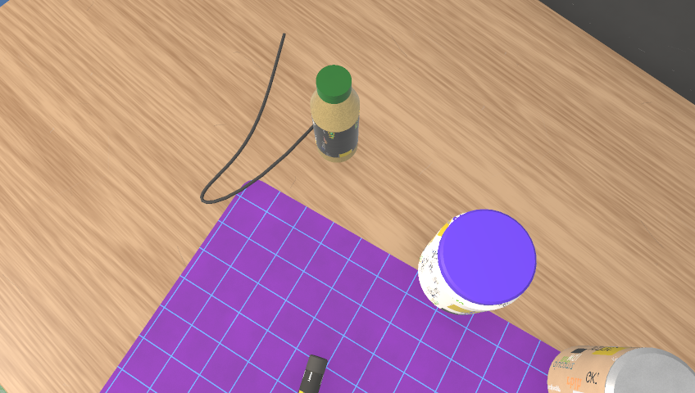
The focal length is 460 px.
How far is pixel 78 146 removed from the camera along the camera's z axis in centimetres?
50.9

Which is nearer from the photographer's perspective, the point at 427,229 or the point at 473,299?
the point at 473,299

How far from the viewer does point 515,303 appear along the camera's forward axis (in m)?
0.460

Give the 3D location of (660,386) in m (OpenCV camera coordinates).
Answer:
(0.226, 0.137, 0.333)

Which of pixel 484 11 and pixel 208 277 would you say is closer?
pixel 208 277

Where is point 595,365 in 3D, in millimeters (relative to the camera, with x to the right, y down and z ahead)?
(194, 133, 363)

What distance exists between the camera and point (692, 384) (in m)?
0.333

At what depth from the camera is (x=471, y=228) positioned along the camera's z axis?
14.64 inches

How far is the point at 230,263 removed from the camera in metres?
0.469

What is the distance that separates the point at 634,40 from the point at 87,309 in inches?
25.49

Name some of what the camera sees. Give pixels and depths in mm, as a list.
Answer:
- bottle (335, 114): 406 mm
- jar (477, 263): 363 mm

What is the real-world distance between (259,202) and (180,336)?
5.96 inches

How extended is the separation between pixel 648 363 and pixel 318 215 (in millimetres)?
307

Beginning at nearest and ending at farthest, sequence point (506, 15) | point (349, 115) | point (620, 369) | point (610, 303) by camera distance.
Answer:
point (620, 369) → point (349, 115) → point (610, 303) → point (506, 15)

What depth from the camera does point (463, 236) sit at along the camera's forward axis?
37.0 cm

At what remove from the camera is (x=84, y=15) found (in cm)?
56.0

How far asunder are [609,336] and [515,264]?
17.2cm

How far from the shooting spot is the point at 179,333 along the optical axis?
1.474 feet
